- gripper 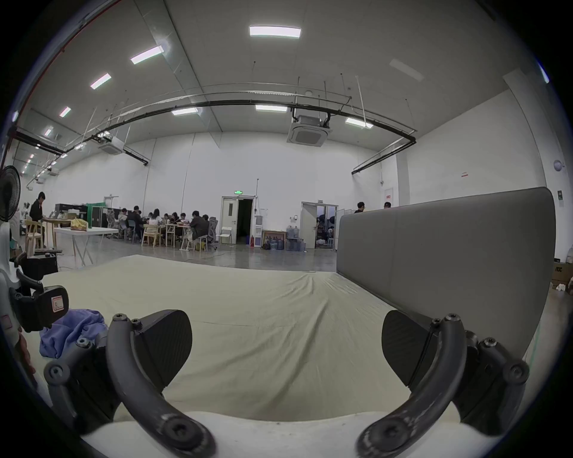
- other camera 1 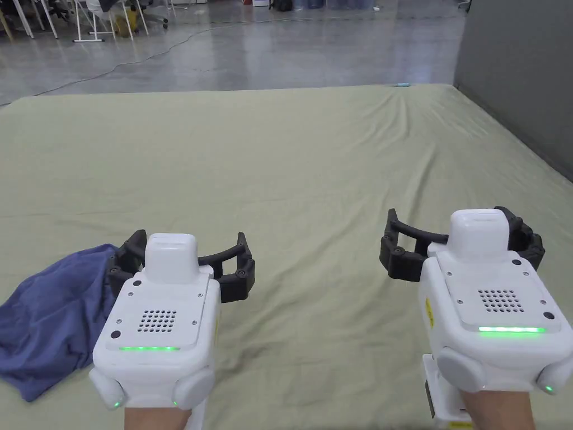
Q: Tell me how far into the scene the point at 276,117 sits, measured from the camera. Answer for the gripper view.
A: Around 5.98 metres.
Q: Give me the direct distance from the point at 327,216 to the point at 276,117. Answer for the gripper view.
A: Around 4.88 metres.
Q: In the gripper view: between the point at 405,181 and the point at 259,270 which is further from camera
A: The point at 405,181.
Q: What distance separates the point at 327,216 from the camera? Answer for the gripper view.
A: Around 7.64 metres.
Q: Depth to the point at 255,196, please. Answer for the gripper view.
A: Around 7.18 metres.
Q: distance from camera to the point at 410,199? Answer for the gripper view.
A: Around 6.63 metres.
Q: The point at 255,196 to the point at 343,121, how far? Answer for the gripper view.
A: Around 4.93 metres.
